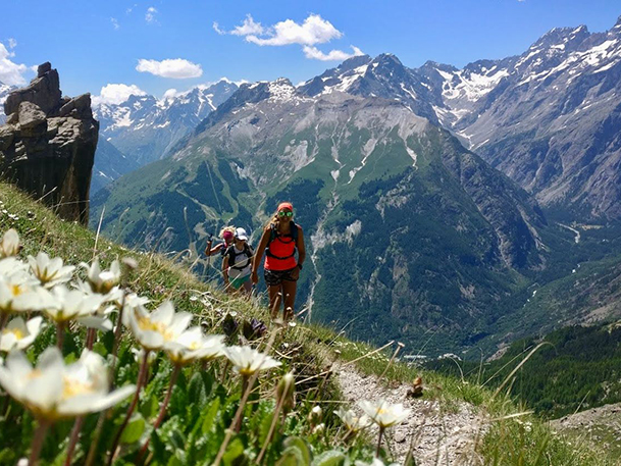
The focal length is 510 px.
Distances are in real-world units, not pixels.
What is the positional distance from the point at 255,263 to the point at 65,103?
1659 inches

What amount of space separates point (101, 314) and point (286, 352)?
332 centimetres

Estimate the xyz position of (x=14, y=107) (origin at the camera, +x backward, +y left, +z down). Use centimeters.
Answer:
(-4196, 2389, -1013)

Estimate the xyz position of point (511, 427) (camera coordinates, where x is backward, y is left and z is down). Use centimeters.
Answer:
(-608, -239, 231)

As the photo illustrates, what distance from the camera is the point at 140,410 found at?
1947 millimetres

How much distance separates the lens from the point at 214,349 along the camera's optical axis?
166 cm

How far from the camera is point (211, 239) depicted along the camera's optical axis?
1306 centimetres

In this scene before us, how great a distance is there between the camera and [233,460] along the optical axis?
1862mm

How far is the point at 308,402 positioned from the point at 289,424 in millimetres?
699

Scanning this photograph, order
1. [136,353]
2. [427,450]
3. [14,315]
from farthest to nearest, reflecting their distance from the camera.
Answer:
1. [427,450]
2. [14,315]
3. [136,353]

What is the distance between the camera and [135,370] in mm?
2303

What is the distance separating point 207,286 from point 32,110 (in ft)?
80.7

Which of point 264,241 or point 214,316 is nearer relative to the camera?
point 214,316

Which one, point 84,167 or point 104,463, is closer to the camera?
point 104,463

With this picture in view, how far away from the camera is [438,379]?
9.72 m

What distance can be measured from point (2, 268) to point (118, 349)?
906 mm

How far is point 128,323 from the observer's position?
1.53m

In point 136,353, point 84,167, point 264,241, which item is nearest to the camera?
point 136,353

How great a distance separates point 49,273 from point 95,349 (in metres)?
0.40

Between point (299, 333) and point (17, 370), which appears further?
point (299, 333)

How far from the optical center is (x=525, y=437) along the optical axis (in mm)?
6510

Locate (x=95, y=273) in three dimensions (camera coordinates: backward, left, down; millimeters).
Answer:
(-2082, 864, 164)

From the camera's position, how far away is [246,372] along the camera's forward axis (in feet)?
6.22
